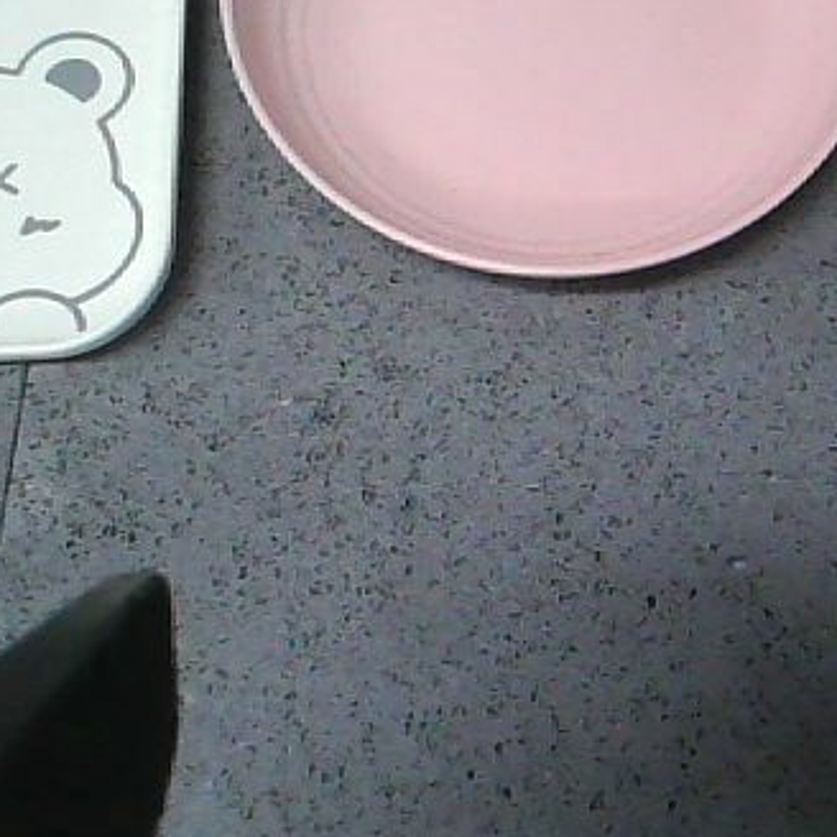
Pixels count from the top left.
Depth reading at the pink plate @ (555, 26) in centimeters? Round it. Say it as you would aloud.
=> Forty centimetres.
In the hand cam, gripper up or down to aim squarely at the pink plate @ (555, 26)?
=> Up.
